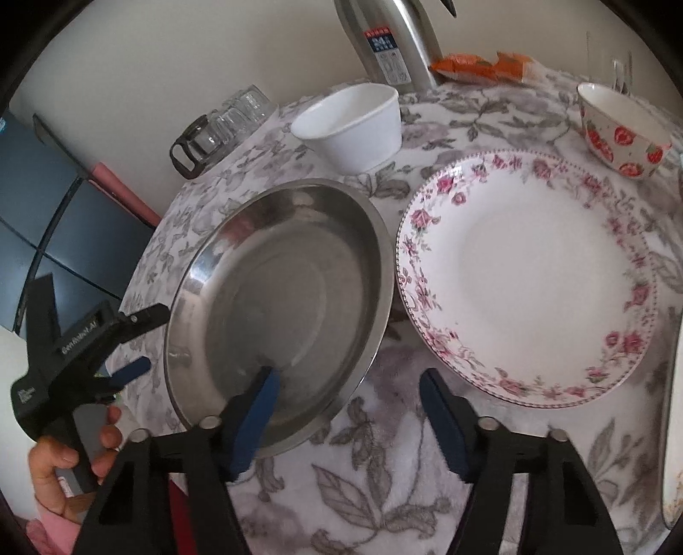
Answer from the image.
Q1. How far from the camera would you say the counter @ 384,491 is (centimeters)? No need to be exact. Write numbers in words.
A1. twelve centimetres

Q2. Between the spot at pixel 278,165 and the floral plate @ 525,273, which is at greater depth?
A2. the spot at pixel 278,165

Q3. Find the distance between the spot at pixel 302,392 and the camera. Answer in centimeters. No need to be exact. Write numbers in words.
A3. seventeen centimetres

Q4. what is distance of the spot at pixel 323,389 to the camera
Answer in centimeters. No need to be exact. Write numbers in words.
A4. seventeen centimetres

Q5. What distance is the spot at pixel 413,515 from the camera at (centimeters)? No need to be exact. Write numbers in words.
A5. eleven centimetres

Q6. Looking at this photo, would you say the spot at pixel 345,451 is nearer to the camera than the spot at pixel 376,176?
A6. yes

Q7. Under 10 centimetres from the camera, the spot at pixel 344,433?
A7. no

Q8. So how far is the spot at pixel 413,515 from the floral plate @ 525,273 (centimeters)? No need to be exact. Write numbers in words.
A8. sixteen centimetres

